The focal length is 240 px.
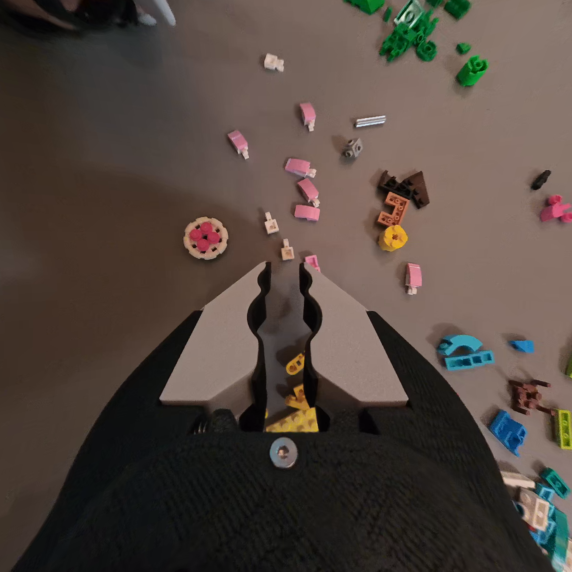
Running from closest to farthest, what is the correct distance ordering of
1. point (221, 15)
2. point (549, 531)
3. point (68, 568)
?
point (68, 568) < point (549, 531) < point (221, 15)

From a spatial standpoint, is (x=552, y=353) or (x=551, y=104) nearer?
(x=552, y=353)

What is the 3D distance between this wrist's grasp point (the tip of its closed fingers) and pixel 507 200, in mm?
177

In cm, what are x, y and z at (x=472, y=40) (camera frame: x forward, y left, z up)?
(19.6, -15.2, 20.0)

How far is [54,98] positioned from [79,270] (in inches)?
4.94

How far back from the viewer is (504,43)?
0.20 m

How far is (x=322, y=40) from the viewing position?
0.614 feet

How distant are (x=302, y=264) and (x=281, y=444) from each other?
89 millimetres

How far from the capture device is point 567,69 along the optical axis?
0.20 metres

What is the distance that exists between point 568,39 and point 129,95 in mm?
357

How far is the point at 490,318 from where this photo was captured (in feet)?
0.56

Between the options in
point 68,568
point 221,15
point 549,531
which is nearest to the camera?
point 68,568

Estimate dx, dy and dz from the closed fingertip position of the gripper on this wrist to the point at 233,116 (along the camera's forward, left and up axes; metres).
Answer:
(0.022, 0.038, 0.111)

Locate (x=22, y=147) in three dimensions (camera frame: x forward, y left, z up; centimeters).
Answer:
(16.3, 17.9, 9.4)

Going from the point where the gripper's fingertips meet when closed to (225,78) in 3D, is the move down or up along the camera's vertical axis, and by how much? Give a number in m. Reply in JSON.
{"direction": "up", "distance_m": 0.141}

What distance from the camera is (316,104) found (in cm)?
18.1

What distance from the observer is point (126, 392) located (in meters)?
0.07

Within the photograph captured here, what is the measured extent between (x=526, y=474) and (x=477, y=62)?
0.29m

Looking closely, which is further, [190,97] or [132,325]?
[190,97]

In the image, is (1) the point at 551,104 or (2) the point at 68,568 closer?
(2) the point at 68,568

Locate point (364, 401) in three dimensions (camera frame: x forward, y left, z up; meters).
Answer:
(0.063, -0.021, -0.031)

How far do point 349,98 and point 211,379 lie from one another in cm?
21.6

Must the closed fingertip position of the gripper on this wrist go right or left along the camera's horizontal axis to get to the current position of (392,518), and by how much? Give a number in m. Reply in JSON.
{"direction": "right", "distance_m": 0.019}

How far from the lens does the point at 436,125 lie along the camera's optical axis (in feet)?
0.61

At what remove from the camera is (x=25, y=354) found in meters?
0.15

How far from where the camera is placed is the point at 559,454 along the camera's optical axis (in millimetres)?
161

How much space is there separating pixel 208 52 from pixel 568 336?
335mm
